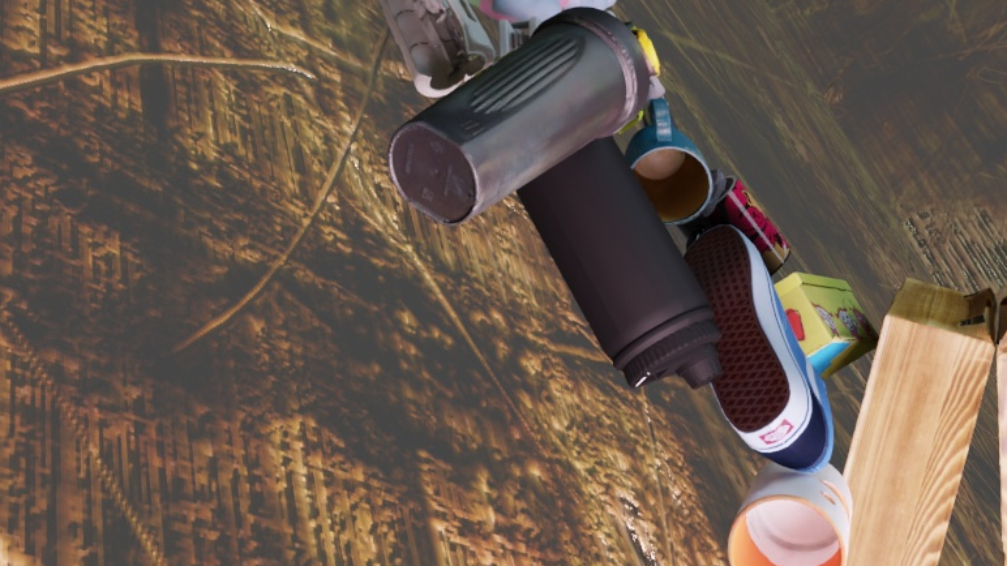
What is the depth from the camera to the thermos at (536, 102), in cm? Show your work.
Edge pixels: (397, 190), (644, 44)
Physical size across the view ~ 19.3 cm
Apparent size = sqrt((644 - 397)**2 + (190 - 44)**2) = 287 px
Focal length ~ 1200 px
Distance from the camera = focal length * physical size / apparent size = 1200 * 19.3 / 287 = 80.7 cm
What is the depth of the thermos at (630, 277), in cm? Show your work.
Edge pixels: (564, 159), (694, 388)
Physical size across the view ~ 19.6 cm
Apparent size = sqrt((694 - 564)**2 + (388 - 159)**2) = 263 px
Distance from the camera = focal length * physical size / apparent size = 1200 * 19.6 / 263 = 89.4 cm
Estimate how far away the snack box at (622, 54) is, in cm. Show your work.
Edge pixels: (575, 8), (618, 133)
Physical size across the view ~ 14.3 cm
Apparent size = sqrt((618 - 575)**2 + (133 - 8)**2) = 132 px
Distance from the camera = focal length * physical size / apparent size = 1200 * 14.3 / 132 = 130.0 cm
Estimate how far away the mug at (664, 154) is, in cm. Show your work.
Edge pixels: (648, 103), (711, 209)
Physical size across the view ~ 12.2 cm
Apparent size = sqrt((711 - 648)**2 + (209 - 103)**2) = 123 px
Distance from the camera = focal length * physical size / apparent size = 1200 * 12.2 / 123 = 119.0 cm
